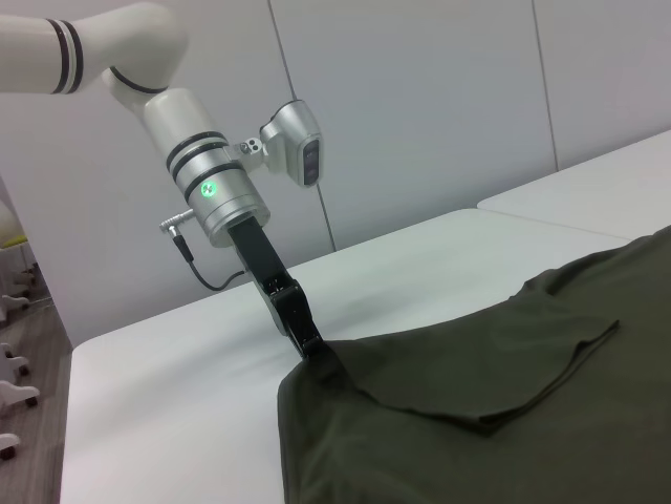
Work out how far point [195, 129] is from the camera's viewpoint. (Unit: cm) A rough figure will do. Close to 55cm.
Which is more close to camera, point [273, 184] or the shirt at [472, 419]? The shirt at [472, 419] is nearer.
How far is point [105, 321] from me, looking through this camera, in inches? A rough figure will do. Depth: 35in.
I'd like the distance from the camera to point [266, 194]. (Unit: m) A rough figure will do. Roughly 0.94m from the viewpoint.
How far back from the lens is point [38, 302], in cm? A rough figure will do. Roughly 414cm.
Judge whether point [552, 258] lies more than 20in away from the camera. Yep.
